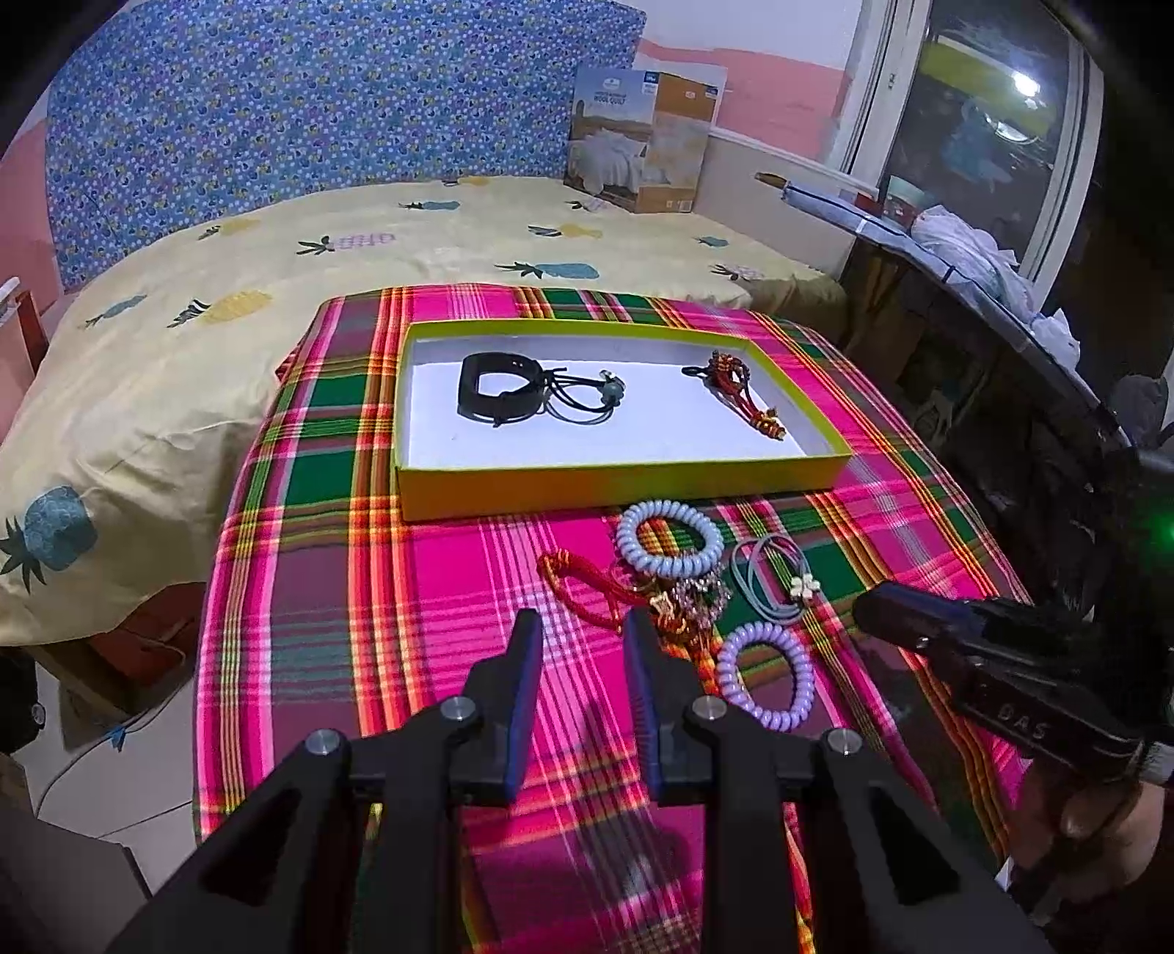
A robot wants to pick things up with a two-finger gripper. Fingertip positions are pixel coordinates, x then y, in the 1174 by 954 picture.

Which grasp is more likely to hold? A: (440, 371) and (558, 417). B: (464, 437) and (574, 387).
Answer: A

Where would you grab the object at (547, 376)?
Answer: [[443, 386], [575, 396]]

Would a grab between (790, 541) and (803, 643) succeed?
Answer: Yes

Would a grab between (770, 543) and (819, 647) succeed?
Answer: Yes

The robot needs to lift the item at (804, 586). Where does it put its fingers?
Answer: [[766, 589], [824, 593]]

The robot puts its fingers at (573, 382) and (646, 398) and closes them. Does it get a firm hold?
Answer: Yes

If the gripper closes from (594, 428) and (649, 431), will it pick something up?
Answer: No

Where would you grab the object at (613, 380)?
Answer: [[566, 383], [647, 418]]

